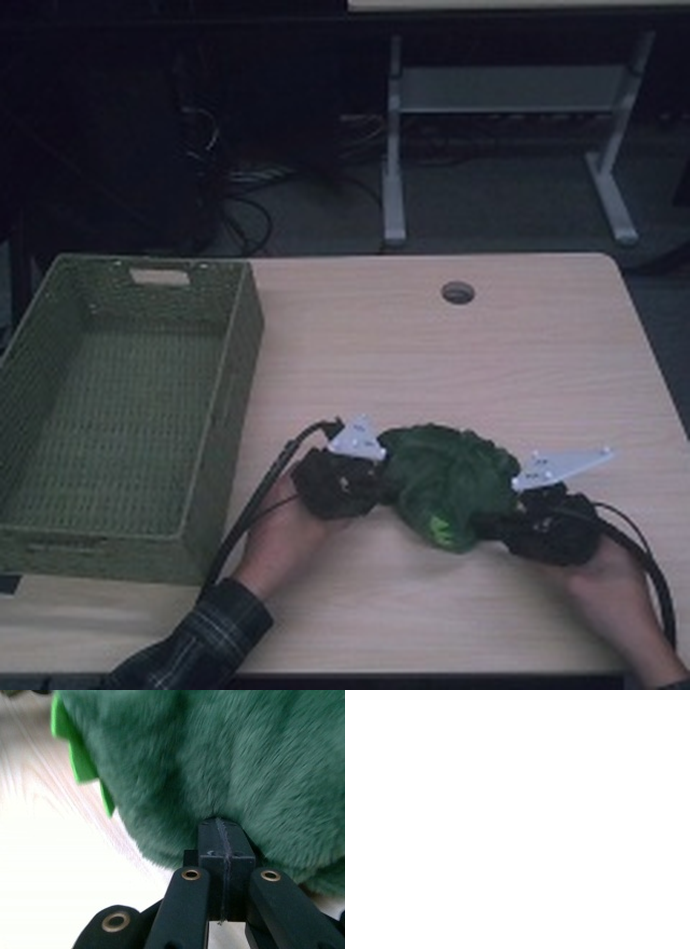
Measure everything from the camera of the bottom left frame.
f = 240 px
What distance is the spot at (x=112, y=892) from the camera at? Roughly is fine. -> Maybe 13 cm.
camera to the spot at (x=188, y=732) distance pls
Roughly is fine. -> It's roughly 10 cm from the lens.
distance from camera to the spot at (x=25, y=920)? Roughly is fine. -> 14 cm from the camera.
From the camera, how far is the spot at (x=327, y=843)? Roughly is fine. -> Approximately 8 cm.
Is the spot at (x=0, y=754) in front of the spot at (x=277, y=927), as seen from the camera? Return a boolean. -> false
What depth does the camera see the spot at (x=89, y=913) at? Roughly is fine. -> Roughly 13 cm from the viewpoint.
